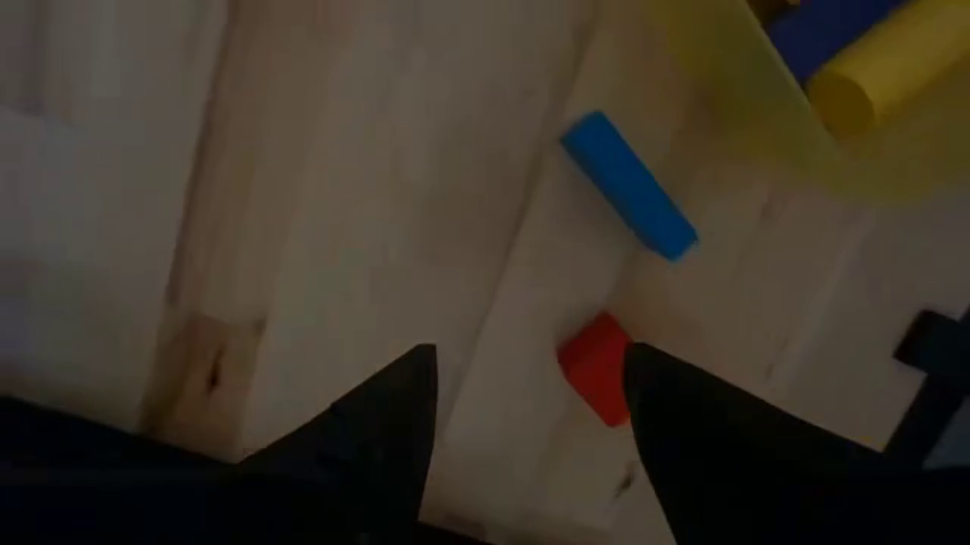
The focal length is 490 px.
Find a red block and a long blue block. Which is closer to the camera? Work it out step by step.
Red block: at (591, 353), depth ≈ 19.7 cm
Long blue block: at (594, 143), depth ≈ 17.3 cm
Compare the depths: 17.3 < 19.7
Closer: long blue block
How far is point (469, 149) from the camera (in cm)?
20.1
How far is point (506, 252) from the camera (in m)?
0.211
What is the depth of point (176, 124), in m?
0.199
